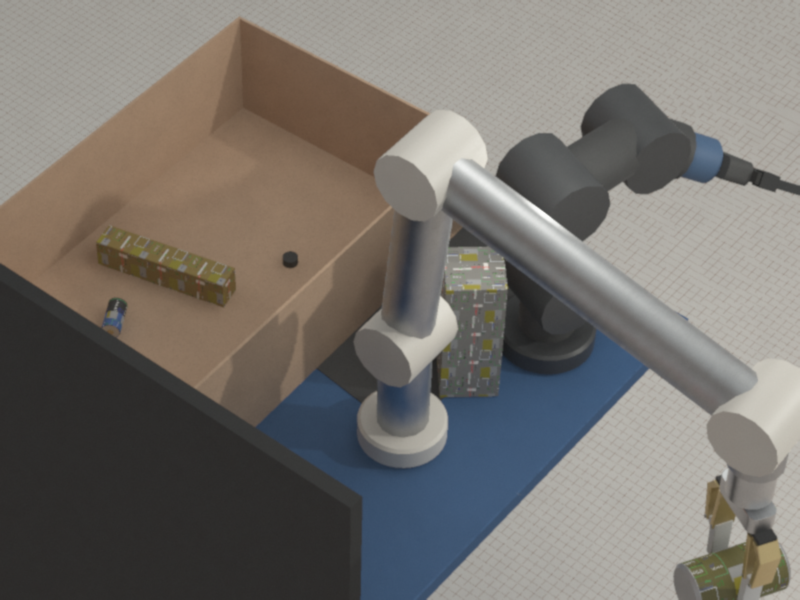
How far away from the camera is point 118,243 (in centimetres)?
295.1

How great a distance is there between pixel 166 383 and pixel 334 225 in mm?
677

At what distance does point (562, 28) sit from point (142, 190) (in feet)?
5.491

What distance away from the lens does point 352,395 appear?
283.8cm

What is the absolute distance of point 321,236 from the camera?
303.1 centimetres

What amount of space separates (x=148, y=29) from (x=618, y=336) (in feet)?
7.751

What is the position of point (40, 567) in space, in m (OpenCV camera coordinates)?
(-0.481, 0.358, 2.934)

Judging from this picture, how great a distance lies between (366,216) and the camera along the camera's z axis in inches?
120.49

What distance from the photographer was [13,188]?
4.182 metres

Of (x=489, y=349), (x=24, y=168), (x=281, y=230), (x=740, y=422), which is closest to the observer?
(x=740, y=422)

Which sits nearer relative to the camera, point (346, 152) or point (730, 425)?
point (730, 425)

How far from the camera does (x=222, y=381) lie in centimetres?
266.3

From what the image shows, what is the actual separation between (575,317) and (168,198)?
2.065 feet

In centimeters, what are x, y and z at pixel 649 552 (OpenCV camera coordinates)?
(41.3, 41.8, 362.8)

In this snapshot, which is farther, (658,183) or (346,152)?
(346,152)

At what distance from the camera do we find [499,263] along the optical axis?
2.726 meters

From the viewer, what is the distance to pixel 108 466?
2.622 meters
